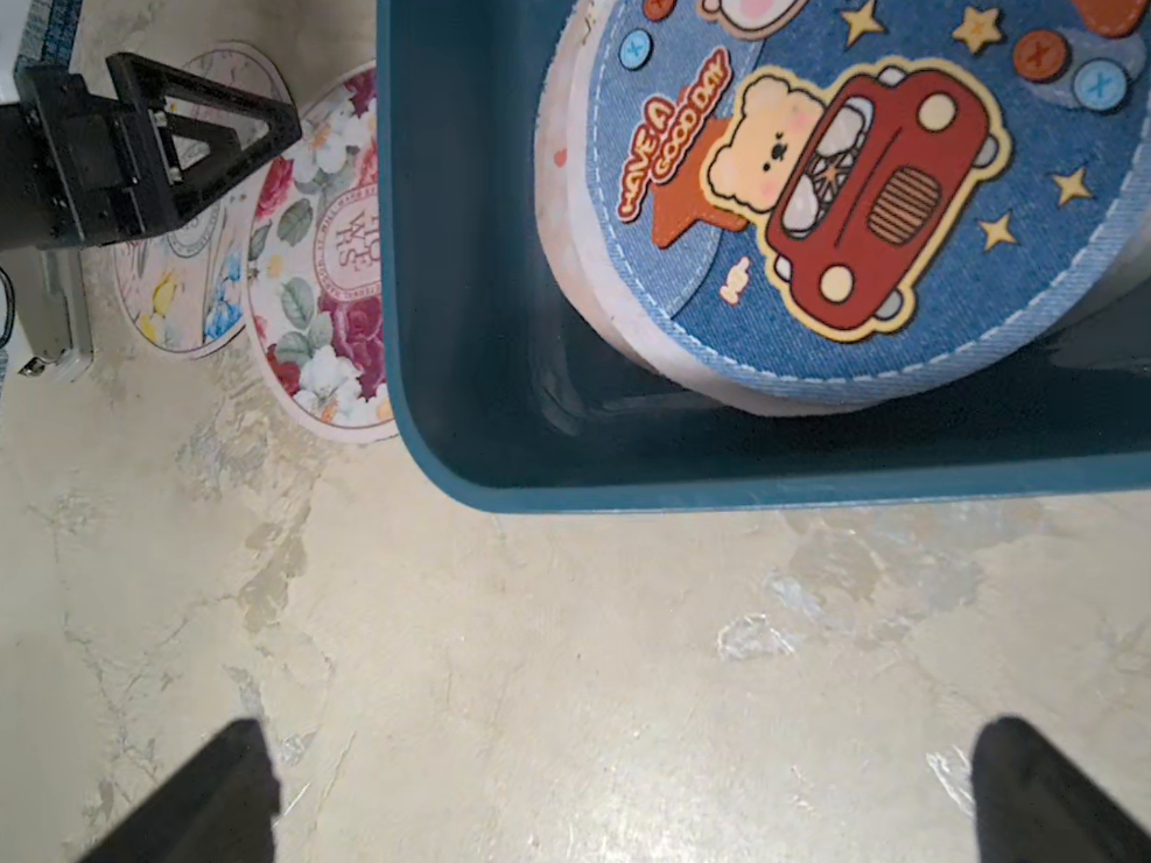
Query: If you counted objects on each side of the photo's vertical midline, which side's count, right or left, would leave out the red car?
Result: Left.
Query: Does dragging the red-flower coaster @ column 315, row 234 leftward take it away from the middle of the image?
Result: Yes.
